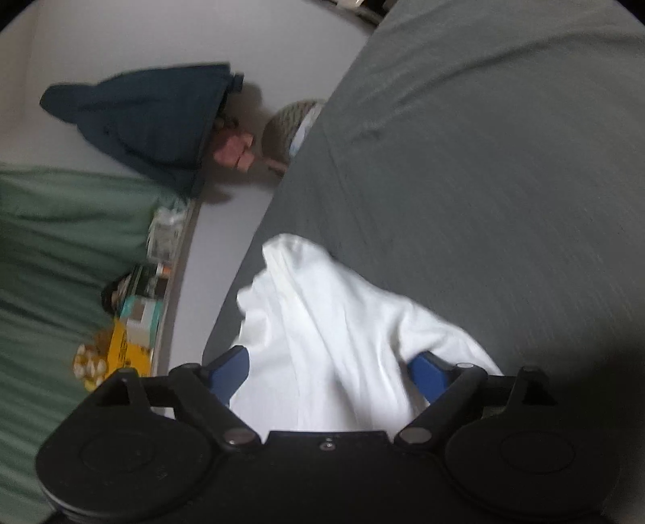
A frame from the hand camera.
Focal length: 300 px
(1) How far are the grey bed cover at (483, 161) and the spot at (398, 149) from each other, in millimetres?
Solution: about 76 mm
